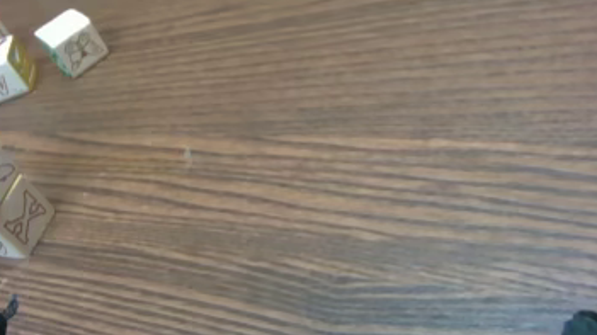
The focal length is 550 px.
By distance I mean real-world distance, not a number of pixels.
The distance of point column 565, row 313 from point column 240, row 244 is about thirteen centimetres.
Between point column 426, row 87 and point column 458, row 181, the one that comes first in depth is point column 458, row 181.
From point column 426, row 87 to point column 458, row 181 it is six centimetres.
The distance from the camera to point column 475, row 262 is twenty-one centimetres.
